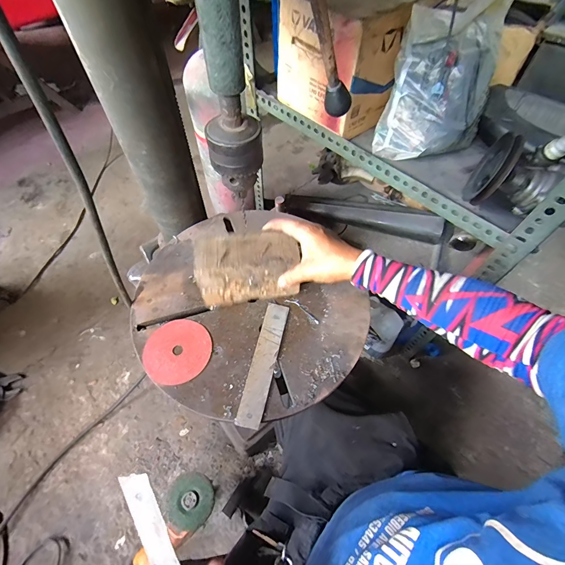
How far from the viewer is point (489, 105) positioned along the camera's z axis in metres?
0.584

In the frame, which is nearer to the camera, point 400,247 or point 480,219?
point 480,219

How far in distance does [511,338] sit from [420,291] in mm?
102

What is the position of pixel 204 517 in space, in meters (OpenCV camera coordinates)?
(-0.153, 0.462, 0.626)

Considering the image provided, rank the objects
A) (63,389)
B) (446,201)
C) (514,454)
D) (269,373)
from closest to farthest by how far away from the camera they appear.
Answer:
(269,373) < (446,201) < (514,454) < (63,389)

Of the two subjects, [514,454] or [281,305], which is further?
[514,454]

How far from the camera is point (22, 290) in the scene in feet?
3.331

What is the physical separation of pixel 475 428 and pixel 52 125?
1008 millimetres

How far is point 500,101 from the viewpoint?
58.3 cm

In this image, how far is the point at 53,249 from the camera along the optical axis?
3.709ft

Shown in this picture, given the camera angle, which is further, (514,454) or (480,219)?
(514,454)

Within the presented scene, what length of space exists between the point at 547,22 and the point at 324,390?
0.835 meters

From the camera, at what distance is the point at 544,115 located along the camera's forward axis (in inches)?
22.04

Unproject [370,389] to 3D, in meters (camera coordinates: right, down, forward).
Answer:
(0.240, 0.292, 0.867)

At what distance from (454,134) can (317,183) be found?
736 mm

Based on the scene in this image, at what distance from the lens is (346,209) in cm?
116.3

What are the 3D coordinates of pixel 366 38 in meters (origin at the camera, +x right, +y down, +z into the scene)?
(0.128, -0.372, 0.486)

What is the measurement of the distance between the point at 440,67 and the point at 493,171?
18.2 centimetres

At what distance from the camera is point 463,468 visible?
2.517 ft

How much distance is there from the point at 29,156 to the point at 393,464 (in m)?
1.777

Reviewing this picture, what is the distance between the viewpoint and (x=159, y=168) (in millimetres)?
513

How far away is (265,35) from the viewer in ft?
2.518

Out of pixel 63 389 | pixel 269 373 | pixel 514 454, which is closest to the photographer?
pixel 269 373
